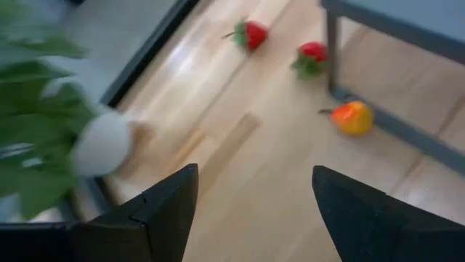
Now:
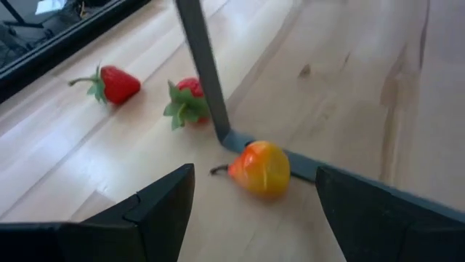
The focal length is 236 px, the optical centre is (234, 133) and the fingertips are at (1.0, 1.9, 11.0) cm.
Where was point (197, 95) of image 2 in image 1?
[319, 60]
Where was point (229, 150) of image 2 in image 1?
[333, 97]
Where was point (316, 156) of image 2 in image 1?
[396, 110]
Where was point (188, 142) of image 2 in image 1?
[305, 88]
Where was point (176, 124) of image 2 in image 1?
[299, 77]
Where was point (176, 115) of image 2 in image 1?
[300, 71]
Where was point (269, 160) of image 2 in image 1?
[359, 116]
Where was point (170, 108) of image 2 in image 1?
[295, 64]
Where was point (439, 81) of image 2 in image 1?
out of view
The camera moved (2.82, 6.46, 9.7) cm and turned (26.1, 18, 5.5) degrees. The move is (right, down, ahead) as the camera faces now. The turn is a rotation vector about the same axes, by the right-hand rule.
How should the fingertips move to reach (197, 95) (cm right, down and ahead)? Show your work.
In image 1: (319, 60)
Lens distortion: small
With the camera's turn undone = (319, 60) rotated by (-26.1, -18, -5.5) degrees = (237, 168)
Disparity in y = 168 − 95 = 73 px
Pixels from centre = 168 − 133 = 35 px
Depth = (focal length × move down − pixels from centre × move ahead) ÷ disparity = (236 × 6.46 − 35 × 9.7) ÷ 73 = (1524.56 − 339.5) ÷ 73 = 1185.06 ÷ 73 = 16.2 cm
Right of the camera = (x − centre x) × depth ÷ focal length = (197 − 234) × 16.2 ÷ 236 = -2.5 cm
Down from the camera = (y − centre y) × depth ÷ focal length = (95 − 133) × 16.2 ÷ 236 = -2.6 cm
From the fingertips = (right, down, depth) − fingertips = (-2.5, -2.6, 16.2) − (1.0, 1.9, 11.0) = (-3.5, -4.5, 5.2) cm
If I closed now, would that point be between the fingertips? no
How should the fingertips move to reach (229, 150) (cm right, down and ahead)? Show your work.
In image 1: (333, 97)
Lens distortion: small
With the camera's turn undone = (333, 97) rotated by (-26.1, -18, -5.5) degrees = (256, 201)
Disparity in y = 201 − 150 = 51 px
Pixels from centre = 201 − 133 = 68 px
Depth = (focal length × move down − pixels from centre × move ahead) ÷ disparity = (236 × 6.46 − 68 × 9.7) ÷ 51 = (1524.56 − 659.6) ÷ 51 = 864.96 ÷ 51 = 17.0 cm
Right of the camera = (x − centre x) × depth ÷ focal length = (229 − 234) × 17.0 ÷ 236 = -0.4 cm
Down from the camera = (y − centre y) × depth ÷ focal length = (150 − 133) × 17.0 ÷ 236 = 1.2 cm
From the fingertips = (right, down, depth) − fingertips = (-0.4, 1.2, 17.0) − (1.0, 1.9, 11.0) = (-1.4, -0.7, 6.0) cm
If I closed now, would that point be between the fingertips? no
